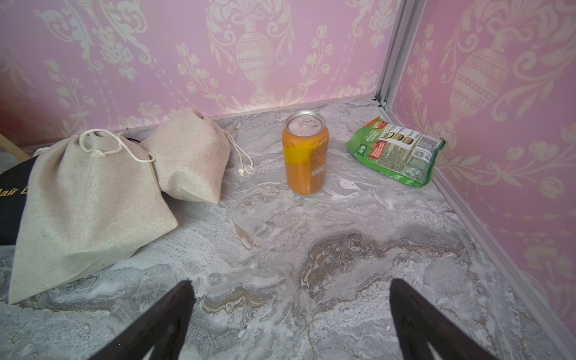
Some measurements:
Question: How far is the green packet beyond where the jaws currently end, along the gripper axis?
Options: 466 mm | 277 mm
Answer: 277 mm

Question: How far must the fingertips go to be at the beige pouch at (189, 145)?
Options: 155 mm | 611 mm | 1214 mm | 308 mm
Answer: 308 mm

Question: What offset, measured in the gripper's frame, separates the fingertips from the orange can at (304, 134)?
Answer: 19 mm to the right, 19 mm up, 188 mm forward

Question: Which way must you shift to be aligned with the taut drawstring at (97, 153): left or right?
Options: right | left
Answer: left

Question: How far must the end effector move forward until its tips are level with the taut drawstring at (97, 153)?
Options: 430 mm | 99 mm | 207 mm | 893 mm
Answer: 207 mm

